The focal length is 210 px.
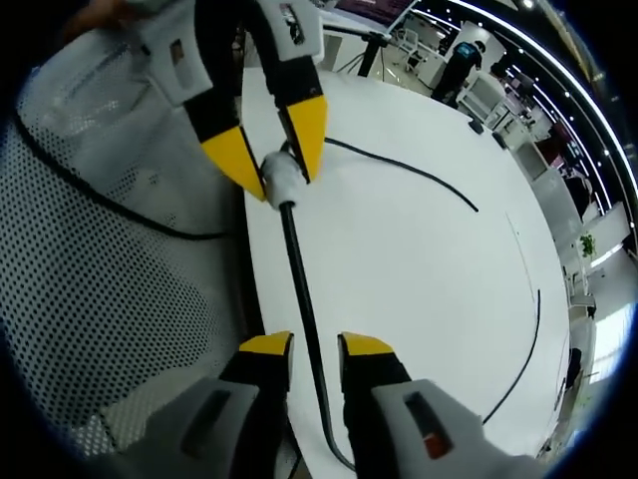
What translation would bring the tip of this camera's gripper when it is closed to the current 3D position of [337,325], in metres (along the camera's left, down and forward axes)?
(-0.014, 0.018, 0.064)

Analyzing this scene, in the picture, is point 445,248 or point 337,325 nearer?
point 337,325

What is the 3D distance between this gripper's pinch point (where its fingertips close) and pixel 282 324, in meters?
0.07

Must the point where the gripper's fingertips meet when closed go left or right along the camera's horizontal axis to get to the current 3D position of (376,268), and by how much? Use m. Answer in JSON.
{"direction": "right", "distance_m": 0.059}

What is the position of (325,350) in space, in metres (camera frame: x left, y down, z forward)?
(-0.006, 0.100, 0.178)

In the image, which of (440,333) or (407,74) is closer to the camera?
(440,333)

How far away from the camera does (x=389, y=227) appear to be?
0.817ft

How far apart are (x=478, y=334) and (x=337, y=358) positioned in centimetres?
22.3

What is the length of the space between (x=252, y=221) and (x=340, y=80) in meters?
0.43

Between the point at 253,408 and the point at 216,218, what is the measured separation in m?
0.20

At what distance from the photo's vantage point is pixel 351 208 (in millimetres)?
246

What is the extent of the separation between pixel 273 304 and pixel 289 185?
0.13 metres

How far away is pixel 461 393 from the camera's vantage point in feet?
0.59

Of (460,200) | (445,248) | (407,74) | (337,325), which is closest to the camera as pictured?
(337,325)

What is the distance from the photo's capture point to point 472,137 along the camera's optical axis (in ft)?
1.61

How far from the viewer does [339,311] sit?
0.20 metres

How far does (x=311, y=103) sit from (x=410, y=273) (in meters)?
0.21

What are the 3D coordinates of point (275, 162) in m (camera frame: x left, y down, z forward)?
(0.021, -0.039, 0.095)

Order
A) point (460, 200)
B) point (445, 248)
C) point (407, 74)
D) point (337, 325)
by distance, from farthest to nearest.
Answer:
point (407, 74), point (460, 200), point (445, 248), point (337, 325)

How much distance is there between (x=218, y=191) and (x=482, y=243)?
16.36 inches

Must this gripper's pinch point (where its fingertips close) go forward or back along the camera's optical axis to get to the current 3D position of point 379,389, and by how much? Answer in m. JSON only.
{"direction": "back", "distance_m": 0.070}

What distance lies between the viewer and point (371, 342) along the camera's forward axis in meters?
0.09

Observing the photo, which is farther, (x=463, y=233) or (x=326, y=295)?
(x=463, y=233)

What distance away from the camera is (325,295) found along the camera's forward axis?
0.653 feet

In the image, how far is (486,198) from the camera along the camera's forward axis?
358mm

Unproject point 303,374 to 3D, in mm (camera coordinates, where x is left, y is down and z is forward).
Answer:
(14, 120, 164)

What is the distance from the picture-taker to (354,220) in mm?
241
